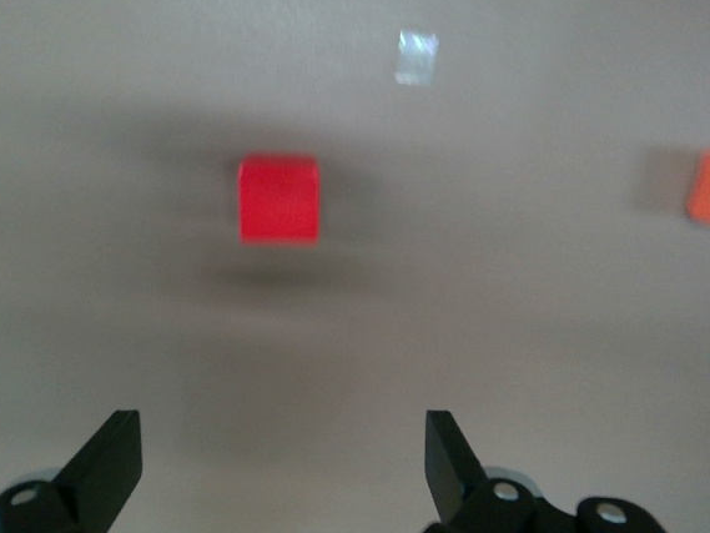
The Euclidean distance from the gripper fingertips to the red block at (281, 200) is sixteen centimetres.
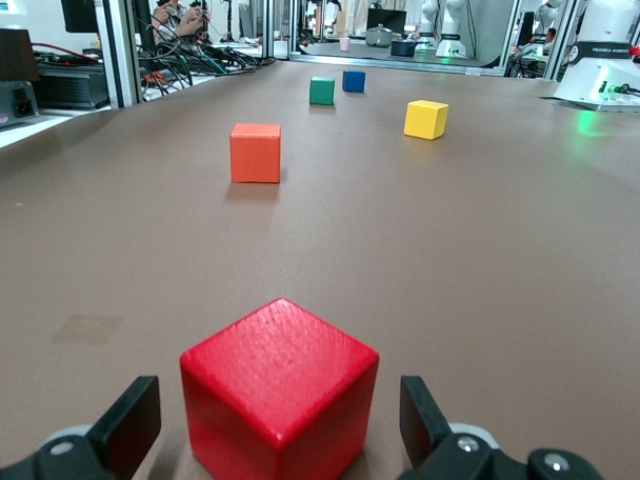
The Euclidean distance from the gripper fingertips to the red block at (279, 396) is five centimetres.
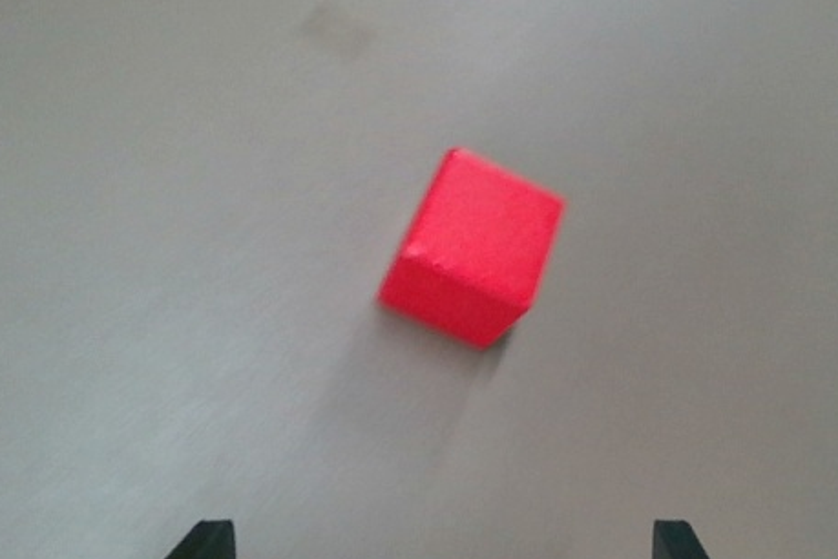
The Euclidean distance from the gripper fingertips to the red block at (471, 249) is eleven centimetres.
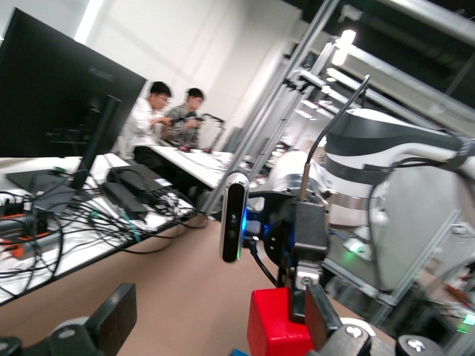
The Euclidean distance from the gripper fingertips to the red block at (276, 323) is ten centimetres.
